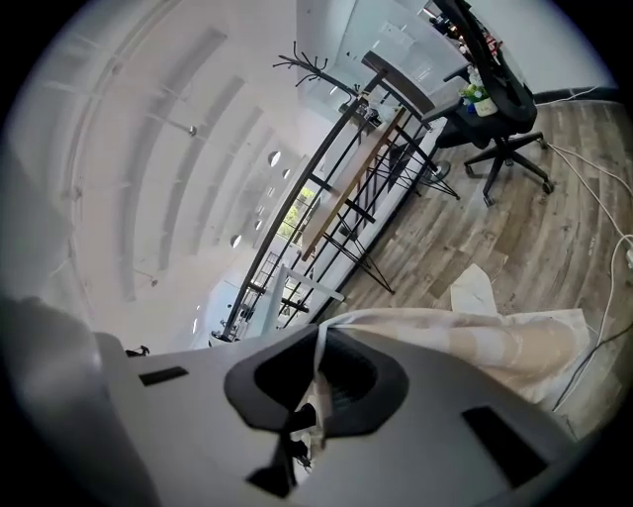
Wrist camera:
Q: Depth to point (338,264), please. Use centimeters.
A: 183.3 cm
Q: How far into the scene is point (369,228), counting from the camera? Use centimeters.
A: 159.2 cm
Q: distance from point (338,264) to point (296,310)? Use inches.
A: 32.8 in
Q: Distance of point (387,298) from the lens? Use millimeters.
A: 1058 mm
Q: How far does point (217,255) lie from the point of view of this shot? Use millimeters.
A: 5221 mm
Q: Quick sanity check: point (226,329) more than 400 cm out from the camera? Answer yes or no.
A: No
